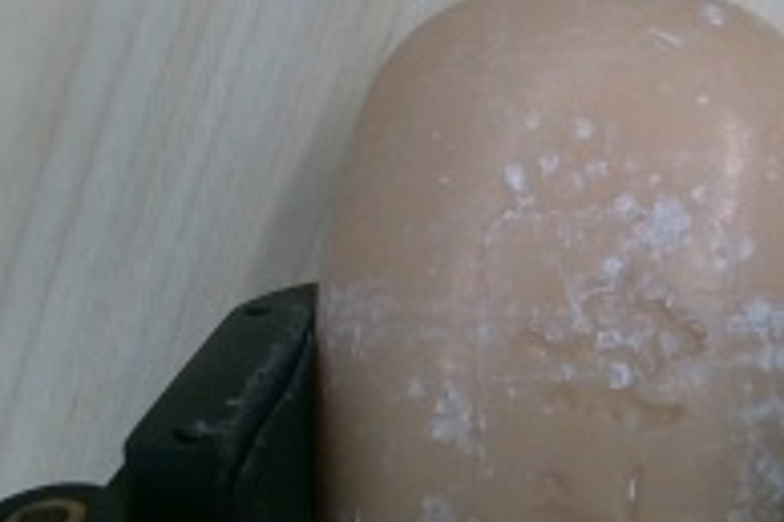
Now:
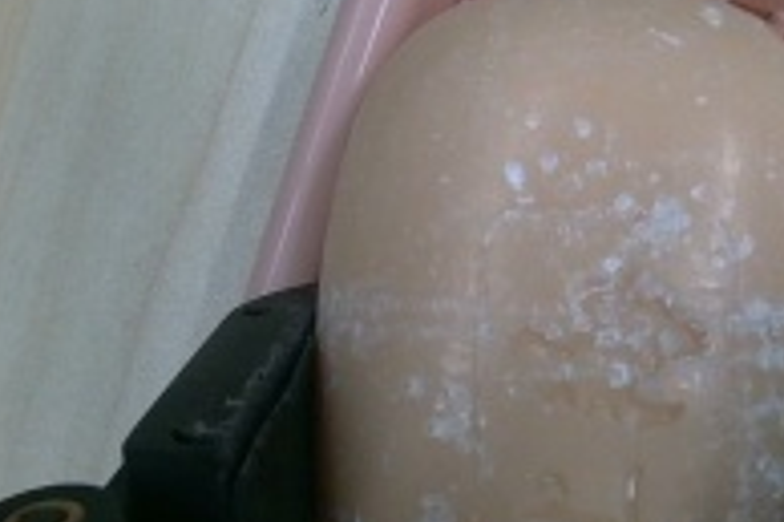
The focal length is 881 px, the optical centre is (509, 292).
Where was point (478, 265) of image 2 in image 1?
moved
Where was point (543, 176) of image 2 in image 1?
moved
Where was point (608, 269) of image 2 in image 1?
moved
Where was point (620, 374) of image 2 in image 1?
moved
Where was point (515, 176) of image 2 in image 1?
moved
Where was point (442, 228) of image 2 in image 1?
moved
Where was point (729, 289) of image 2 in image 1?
moved
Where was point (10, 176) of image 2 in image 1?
out of view
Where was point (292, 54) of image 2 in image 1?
out of view
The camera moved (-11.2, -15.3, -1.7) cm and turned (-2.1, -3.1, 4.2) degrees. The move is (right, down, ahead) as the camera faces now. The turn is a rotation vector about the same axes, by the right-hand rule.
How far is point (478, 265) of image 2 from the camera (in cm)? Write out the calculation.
In image 1: it moved, so can't triangulate
Depth ≈ 7.6 cm
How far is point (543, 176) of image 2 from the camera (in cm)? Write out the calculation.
In image 1: it moved, so can't triangulate
Depth ≈ 7.7 cm
